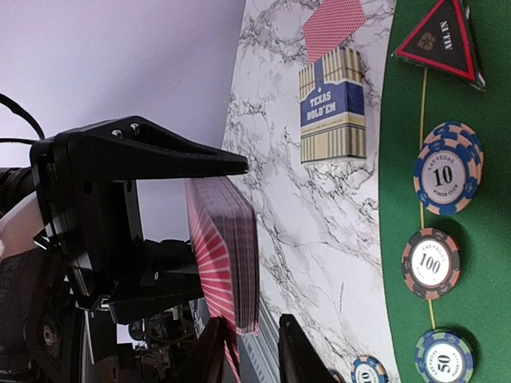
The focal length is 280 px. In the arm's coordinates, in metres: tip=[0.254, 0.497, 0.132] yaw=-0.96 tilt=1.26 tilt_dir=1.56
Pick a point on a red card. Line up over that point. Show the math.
Red card: pixel (334, 21)
Where the gripper would land: (252, 328)
Error right in the image ≈ -0.060 m (measured parallel to the ground, though from here the point appears right of the landing spot)
Error up in the image ≈ 0.223 m
Image right, in the arm's axes = (cos(yaw), sin(yaw)) = (cos(-0.96), sin(-0.96)) = (0.574, -0.819)
Image up, in the arm's axes = (-sin(yaw), cos(yaw)) = (0.819, 0.574)
Move = error right * image right + error up * image up = -0.060 * (0.574, -0.819) + 0.223 * (0.819, 0.574) = (0.148, 0.177) m
Target = tip + move = (0.254, 0.497) + (0.148, 0.177) = (0.402, 0.674) m
Length of the move = sqrt(0.148^2 + 0.177^2) = 0.231 m
Lined up before moving (within 0.02 m)? 0.231 >= 0.02, so no
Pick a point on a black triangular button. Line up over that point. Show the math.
Black triangular button: pixel (441, 44)
Where the gripper would land: (252, 328)
Error right in the image ≈ 0.037 m
Error up in the image ≈ 0.133 m
Image right, in the arm's axes = (cos(yaw), sin(yaw)) = (cos(-0.96), sin(-0.96)) = (0.574, -0.819)
Image up, in the arm's axes = (-sin(yaw), cos(yaw)) = (0.819, 0.574)
Move = error right * image right + error up * image up = 0.037 * (0.574, -0.819) + 0.133 * (0.819, 0.574) = (0.130, 0.046) m
Target = tip + move = (0.254, 0.497) + (0.130, 0.046) = (0.384, 0.543) m
Length of the move = sqrt(0.130^2 + 0.046^2) = 0.138 m
Lined up before moving (within 0.02 m)? 0.138 >= 0.02, so no
